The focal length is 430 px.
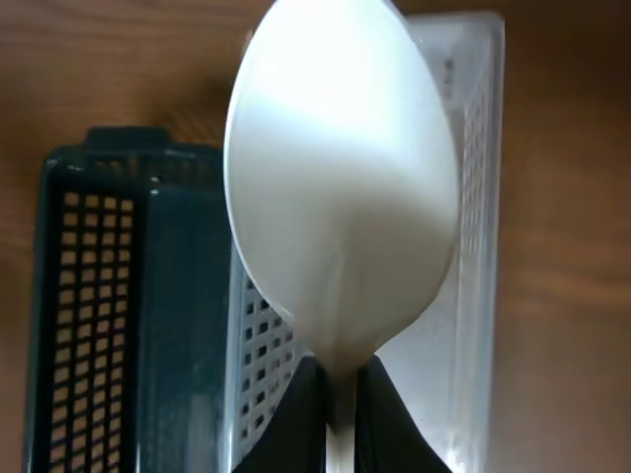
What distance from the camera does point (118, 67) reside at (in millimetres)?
348

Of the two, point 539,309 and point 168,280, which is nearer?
point 539,309

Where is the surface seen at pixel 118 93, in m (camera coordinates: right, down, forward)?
(-0.158, -0.115, 0.347)

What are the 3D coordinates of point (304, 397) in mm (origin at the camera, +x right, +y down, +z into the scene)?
(-2, 27, 73)

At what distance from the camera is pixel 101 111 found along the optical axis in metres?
0.352

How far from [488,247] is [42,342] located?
0.276m

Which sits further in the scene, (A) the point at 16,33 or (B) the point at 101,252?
(A) the point at 16,33

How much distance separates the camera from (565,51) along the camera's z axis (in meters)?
0.254

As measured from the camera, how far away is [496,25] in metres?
0.266

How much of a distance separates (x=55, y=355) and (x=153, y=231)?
0.339 ft

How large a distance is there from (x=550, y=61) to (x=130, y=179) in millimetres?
278

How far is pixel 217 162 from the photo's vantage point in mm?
225

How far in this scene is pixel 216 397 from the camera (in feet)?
1.033

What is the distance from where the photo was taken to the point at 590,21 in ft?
0.822

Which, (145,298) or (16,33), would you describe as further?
(16,33)

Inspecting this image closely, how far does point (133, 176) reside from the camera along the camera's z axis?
0.278 meters

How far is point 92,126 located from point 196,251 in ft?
0.463

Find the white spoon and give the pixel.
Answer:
(339,197)
